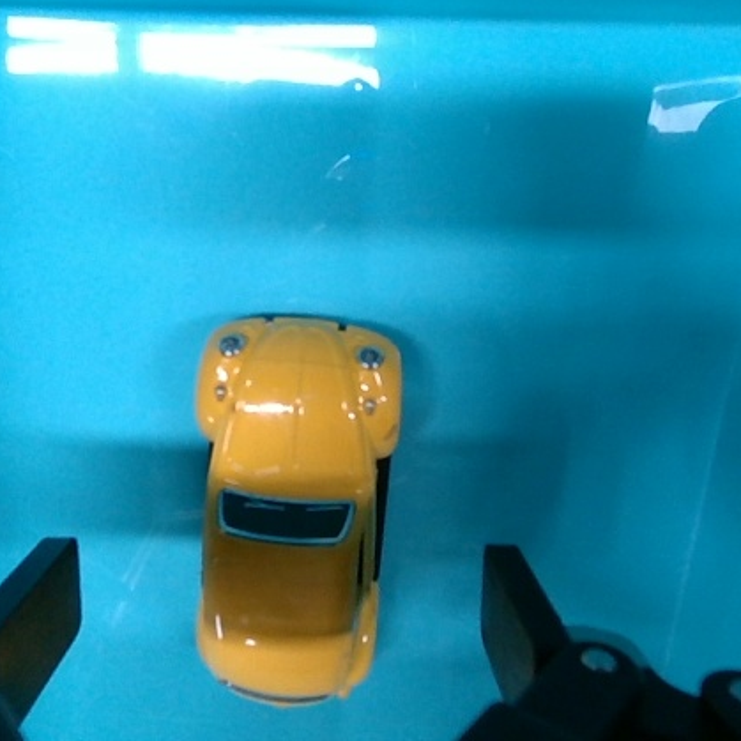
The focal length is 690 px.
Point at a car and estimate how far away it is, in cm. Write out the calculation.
Position in the image: (285, 476)
Edges: (283, 705), (303, 318)
Size in pixels = √((303 - 283)² + (705 - 318)²) = 388 px
Actual size ≈ 9.4 cm
Depth = focal length × actual size / size in pixels = 690 × 9.4 / 388 = 16.7 cm
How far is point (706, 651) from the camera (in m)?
0.181
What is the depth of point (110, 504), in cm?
19.5
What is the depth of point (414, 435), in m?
0.183
